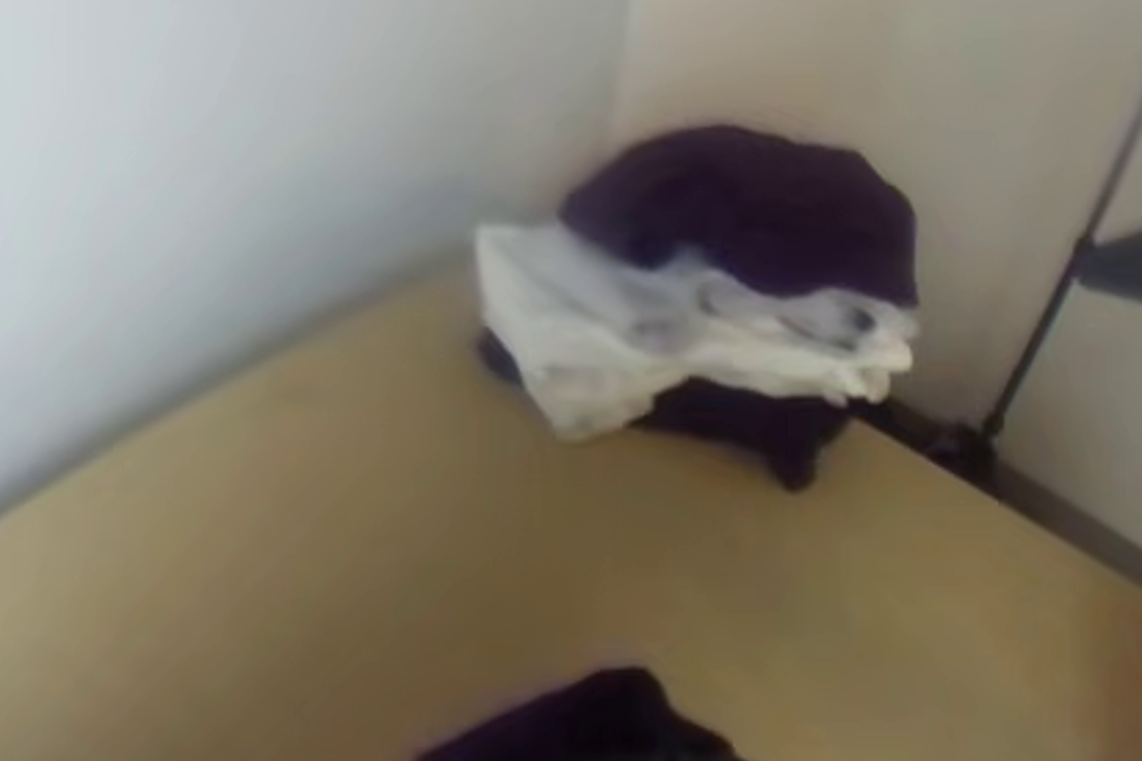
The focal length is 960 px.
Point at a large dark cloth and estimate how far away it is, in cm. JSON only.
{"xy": [764, 200], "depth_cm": 59.3}
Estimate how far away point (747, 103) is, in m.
1.300
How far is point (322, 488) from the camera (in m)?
0.578
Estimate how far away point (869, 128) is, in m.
1.807
